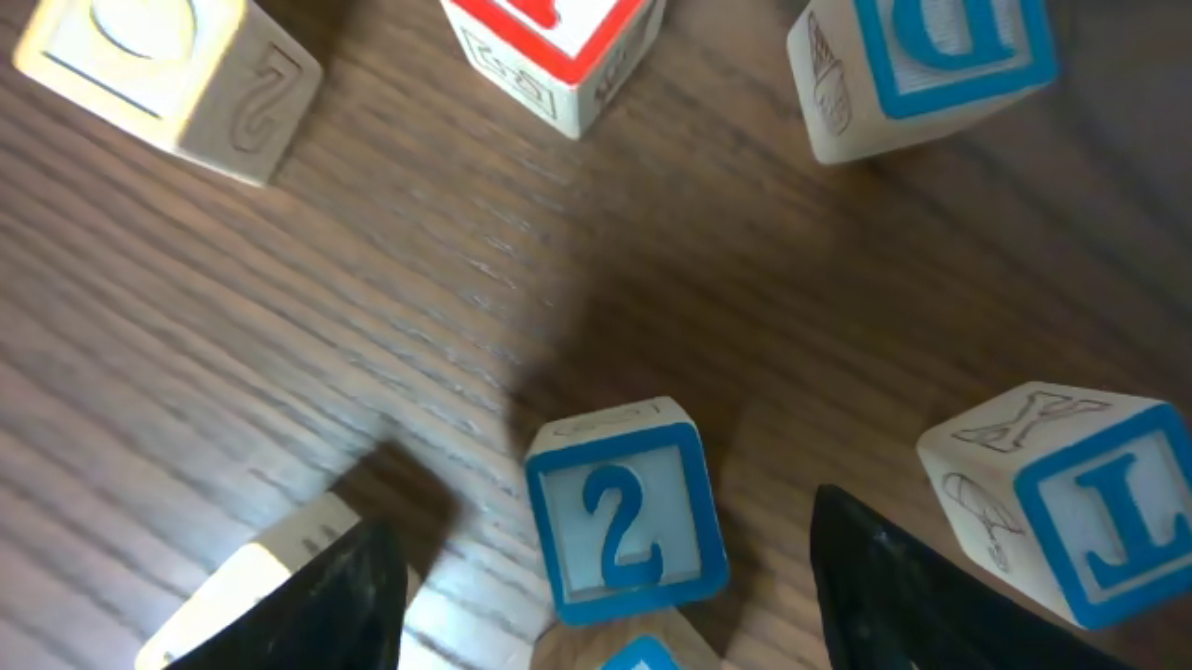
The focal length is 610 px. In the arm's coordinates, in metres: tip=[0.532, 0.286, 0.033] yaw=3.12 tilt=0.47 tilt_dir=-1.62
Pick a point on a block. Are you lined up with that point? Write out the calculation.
Block: pixel (636, 559)
Where the gripper would land: (588, 544)
Error right in the image: about 0.008 m
Error up in the image: about -0.003 m
Image right, in the arm's axes = (cos(yaw), sin(yaw)) = (cos(3.12), sin(3.12)) = (-1.000, 0.022)
Image up, in the arm's axes = (-sin(yaw), cos(yaw)) = (-0.022, -1.000)
Move = error right * image right + error up * image up = 0.008 * (-1.000, 0.022) + (-0.003) * (-0.022, -1.000) = (-0.008, 0.003) m
Goal = tip + move = (0.532, 0.286) + (-0.008, 0.003) = (0.524, 0.289) m
Distance to move = sqrt((-0.008)^2 + 0.003^2) = 0.009 m
Lined up (within 0.02 m)? 0.009 < 0.02, so yes
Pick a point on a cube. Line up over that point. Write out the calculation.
Cube: pixel (907, 66)
Where the gripper would land: (588, 544)
Error right in the image: about 0.052 m
Error up in the image: about 0.079 m
Image right, in the arm's axes = (cos(yaw), sin(yaw)) = (cos(3.12), sin(3.12)) = (-1.000, 0.022)
Image up, in the arm's axes = (-sin(yaw), cos(yaw)) = (-0.022, -1.000)
Move = error right * image right + error up * image up = 0.052 * (-1.000, 0.022) + 0.079 * (-0.022, -1.000) = (-0.054, -0.078) m
Goal = tip + move = (0.532, 0.286) + (-0.054, -0.078) = (0.478, 0.208) m
Distance to move = sqrt((-0.054)^2 + (-0.078)^2) = 0.095 m
Lined up already (within 0.02 m)? 0.095 >= 0.02, so no
